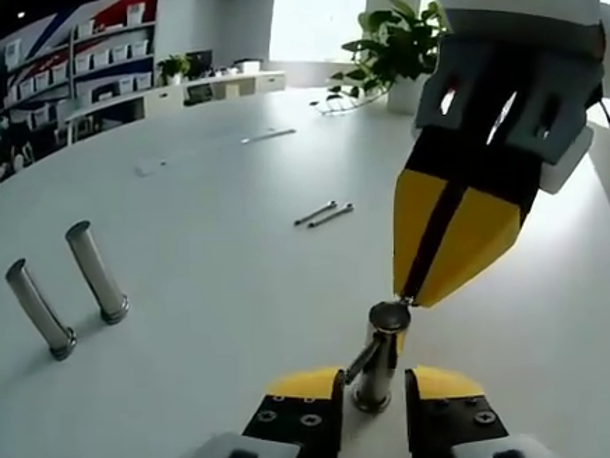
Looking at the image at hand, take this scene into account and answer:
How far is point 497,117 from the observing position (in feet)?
0.334

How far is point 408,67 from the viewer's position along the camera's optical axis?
640 mm

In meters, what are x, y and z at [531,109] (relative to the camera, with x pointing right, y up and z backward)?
(0.084, 0.049, -0.083)

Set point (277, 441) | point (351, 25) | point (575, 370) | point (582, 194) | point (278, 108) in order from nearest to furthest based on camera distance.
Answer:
1. point (277, 441)
2. point (575, 370)
3. point (582, 194)
4. point (278, 108)
5. point (351, 25)

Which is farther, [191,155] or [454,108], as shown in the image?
[191,155]

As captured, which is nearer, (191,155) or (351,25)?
(191,155)

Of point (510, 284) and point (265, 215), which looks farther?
point (265, 215)

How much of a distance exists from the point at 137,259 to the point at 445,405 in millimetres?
240

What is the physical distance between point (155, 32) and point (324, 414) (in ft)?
18.966

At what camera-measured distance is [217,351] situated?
0.151 metres

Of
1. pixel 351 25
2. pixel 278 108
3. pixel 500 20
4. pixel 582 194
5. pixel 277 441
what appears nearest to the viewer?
pixel 277 441

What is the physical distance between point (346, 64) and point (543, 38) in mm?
3390

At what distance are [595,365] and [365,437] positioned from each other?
0.161 meters

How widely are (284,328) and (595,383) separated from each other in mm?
202

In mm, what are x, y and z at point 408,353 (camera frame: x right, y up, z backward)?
(54, -69, -144)

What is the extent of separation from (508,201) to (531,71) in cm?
6.8

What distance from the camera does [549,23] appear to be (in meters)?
0.065

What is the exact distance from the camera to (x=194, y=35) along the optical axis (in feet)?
14.173

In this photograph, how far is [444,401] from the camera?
2.79 inches

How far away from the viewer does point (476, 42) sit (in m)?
0.104

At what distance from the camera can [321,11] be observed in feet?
9.586

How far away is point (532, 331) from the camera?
142 millimetres

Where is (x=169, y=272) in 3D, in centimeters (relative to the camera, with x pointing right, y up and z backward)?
(-10.4, -3.1, -20.7)
